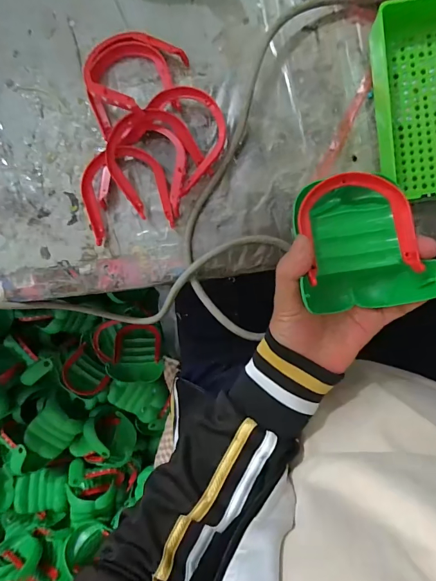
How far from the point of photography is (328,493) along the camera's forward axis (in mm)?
226

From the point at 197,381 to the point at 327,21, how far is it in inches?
15.07

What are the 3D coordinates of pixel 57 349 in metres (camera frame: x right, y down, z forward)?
(-0.286, 0.105, 0.653)

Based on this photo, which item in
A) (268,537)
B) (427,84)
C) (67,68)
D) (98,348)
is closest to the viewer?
(268,537)

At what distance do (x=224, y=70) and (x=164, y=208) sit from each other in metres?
0.131

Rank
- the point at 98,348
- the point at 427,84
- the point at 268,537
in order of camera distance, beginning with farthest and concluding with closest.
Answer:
the point at 98,348
the point at 427,84
the point at 268,537

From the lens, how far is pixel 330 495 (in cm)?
22.4

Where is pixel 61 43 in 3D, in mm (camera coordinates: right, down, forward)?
(-139, -220, 326)

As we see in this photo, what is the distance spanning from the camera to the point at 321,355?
0.282 meters

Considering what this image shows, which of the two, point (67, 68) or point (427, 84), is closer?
point (427, 84)

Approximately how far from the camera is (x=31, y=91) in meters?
0.326

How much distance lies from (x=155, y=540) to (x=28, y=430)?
17.22 inches

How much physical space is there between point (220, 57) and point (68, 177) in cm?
17.1

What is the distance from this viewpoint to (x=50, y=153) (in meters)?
0.328

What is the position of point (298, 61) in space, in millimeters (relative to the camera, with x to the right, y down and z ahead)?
(68, -196, 313)

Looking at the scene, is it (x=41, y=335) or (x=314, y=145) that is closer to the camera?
(x=314, y=145)

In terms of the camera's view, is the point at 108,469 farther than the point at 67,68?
Yes

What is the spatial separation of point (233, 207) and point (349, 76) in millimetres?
147

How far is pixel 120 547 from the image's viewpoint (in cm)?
27.5

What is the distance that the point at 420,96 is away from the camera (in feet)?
0.967

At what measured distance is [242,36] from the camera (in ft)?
1.038

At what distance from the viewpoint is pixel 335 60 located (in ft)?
1.021

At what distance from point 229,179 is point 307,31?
0.463ft
